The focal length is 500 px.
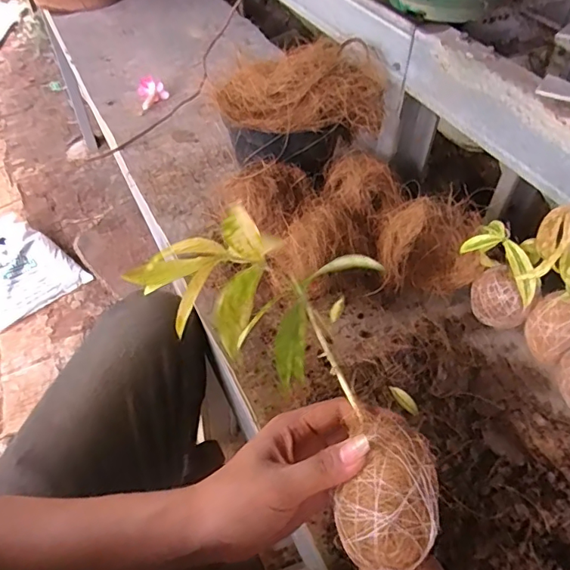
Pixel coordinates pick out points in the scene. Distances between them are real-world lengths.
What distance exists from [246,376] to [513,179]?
2.150ft

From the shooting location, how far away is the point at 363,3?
0.637 metres

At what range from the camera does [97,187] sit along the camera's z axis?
173.7cm

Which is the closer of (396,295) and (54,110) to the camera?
(396,295)

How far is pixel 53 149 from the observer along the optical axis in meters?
1.981

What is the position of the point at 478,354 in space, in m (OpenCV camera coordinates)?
(0.214, 0.077, 0.550)

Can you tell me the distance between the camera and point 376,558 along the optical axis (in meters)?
0.279

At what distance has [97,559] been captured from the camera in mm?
323

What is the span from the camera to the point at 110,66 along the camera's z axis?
104.8 cm

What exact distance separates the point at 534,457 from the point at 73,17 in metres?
1.364

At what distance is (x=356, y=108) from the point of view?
628 millimetres

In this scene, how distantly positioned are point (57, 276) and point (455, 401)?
4.092 feet

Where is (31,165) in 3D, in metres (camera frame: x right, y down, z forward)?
(-0.961, -0.454, 1.886)

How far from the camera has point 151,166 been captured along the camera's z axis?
79.1cm

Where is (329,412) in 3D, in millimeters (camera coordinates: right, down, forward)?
(30, 88, 343)

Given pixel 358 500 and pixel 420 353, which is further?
pixel 420 353

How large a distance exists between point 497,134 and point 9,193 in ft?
5.762

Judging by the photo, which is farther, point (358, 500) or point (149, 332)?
point (149, 332)

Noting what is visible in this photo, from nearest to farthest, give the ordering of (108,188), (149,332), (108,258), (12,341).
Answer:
(149,332), (12,341), (108,258), (108,188)

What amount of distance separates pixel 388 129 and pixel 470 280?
0.747 ft

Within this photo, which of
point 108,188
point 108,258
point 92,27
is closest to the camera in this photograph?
point 92,27

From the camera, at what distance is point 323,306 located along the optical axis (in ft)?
1.927

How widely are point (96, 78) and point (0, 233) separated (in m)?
0.709
